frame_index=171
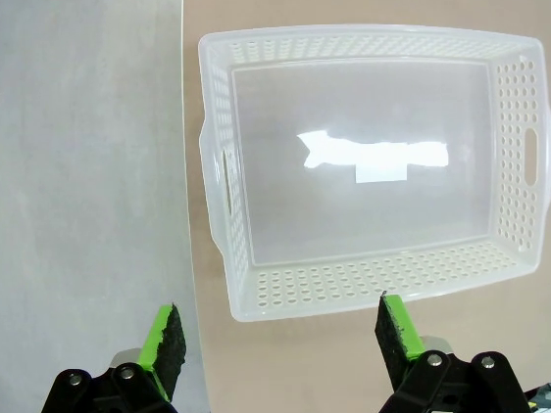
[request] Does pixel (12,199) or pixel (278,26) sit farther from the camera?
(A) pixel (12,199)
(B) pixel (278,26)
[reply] A
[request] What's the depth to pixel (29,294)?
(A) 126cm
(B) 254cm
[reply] A
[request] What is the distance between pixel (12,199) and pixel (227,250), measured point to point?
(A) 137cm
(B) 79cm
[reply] A
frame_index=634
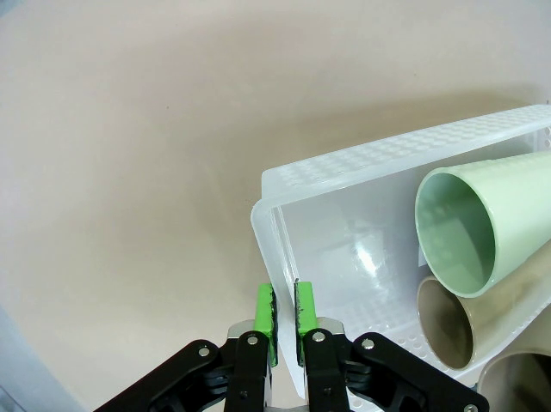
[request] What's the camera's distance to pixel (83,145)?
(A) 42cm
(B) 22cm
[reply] B
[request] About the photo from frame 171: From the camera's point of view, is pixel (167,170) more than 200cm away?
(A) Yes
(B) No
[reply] B
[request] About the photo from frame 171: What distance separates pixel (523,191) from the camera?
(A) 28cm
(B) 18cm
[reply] A
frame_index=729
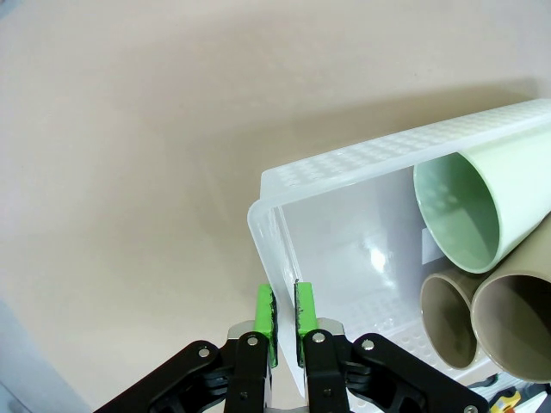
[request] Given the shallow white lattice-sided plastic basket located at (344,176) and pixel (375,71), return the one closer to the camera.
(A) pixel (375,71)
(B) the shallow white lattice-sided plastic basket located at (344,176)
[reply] B
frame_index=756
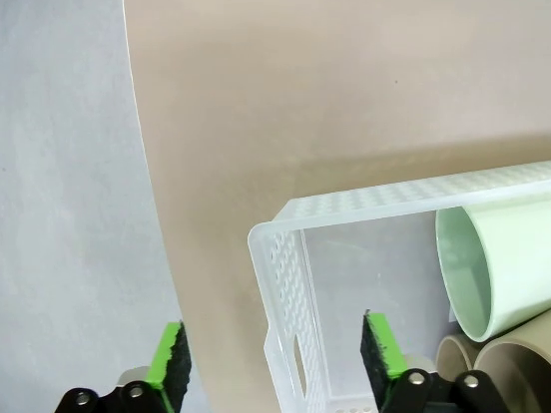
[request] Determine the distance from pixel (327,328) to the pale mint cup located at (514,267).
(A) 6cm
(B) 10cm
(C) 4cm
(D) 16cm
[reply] D
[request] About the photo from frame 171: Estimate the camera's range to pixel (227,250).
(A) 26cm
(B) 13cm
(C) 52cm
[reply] A
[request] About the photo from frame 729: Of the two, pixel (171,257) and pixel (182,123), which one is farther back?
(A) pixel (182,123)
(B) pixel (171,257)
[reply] B
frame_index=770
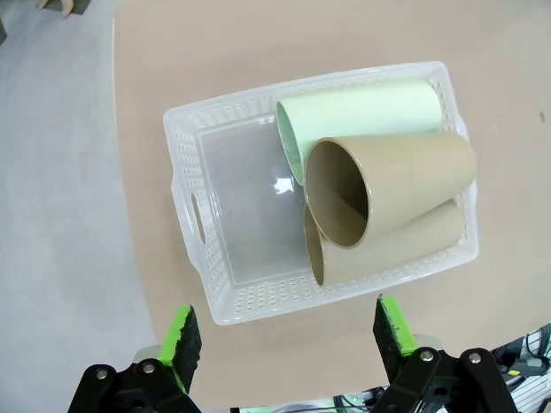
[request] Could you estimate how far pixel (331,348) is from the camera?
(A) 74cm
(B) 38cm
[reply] B
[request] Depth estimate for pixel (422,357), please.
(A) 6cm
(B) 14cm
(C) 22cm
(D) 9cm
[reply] D
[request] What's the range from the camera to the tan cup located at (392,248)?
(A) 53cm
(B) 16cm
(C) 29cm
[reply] C
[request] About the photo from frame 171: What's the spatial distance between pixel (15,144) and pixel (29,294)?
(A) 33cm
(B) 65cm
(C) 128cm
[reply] B
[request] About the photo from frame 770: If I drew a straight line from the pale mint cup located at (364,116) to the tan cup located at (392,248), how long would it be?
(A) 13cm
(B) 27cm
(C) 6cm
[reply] A
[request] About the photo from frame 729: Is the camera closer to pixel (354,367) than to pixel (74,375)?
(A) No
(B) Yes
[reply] B
